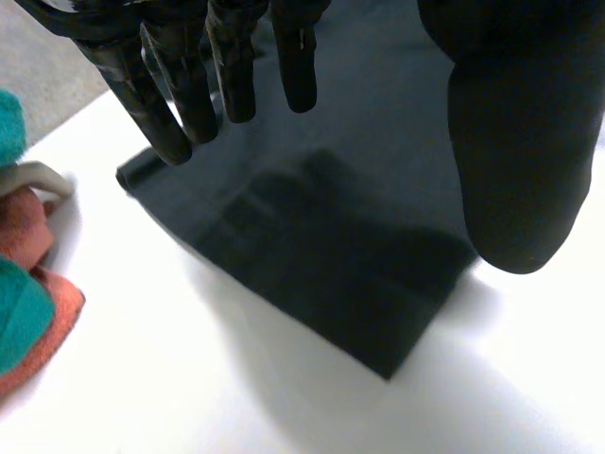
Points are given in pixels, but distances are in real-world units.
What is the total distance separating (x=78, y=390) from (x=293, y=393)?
0.379ft

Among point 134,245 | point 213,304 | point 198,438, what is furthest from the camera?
point 134,245

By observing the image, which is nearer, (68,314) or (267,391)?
(267,391)

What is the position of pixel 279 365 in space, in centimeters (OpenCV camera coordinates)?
(-1.0, 5.4, 14.7)

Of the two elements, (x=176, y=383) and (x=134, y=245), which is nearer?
(x=176, y=383)

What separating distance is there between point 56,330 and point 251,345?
0.419 feet

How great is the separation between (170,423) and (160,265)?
0.323 ft

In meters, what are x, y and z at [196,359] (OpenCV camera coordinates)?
(-0.048, 0.058, 0.165)

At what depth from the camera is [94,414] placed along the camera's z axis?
16.6 cm

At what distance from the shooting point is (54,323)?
0.685 ft

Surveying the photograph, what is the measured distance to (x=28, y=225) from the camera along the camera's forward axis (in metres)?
0.27

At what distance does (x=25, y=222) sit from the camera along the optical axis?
269 mm

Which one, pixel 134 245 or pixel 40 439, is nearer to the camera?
pixel 40 439

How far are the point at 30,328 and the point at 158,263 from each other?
0.07m

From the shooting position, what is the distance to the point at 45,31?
1.762 feet

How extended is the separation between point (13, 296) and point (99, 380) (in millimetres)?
69

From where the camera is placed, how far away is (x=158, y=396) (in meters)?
0.16

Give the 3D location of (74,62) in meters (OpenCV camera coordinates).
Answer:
(-0.356, -0.260, 0.571)

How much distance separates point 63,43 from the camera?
21.81 inches

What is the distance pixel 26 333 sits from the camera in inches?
7.60

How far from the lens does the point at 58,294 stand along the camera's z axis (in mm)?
222

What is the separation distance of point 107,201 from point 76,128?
29.4cm

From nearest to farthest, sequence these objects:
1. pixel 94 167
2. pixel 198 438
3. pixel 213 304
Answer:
1. pixel 198 438
2. pixel 213 304
3. pixel 94 167
